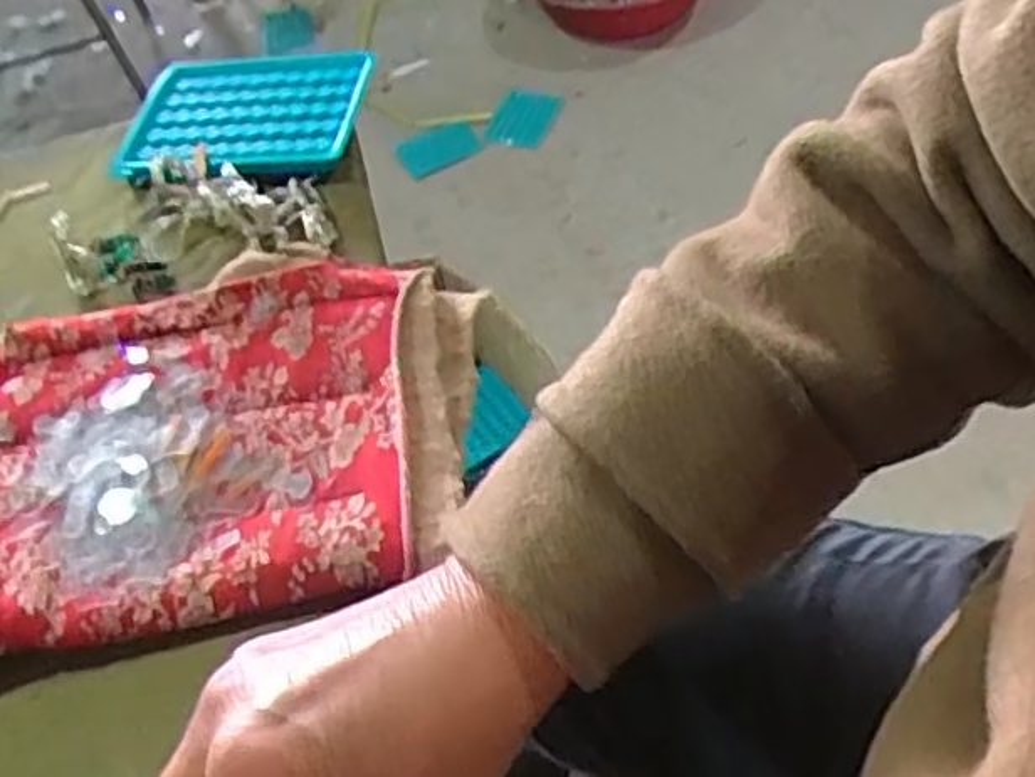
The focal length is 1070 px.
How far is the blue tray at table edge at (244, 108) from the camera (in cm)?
58.5
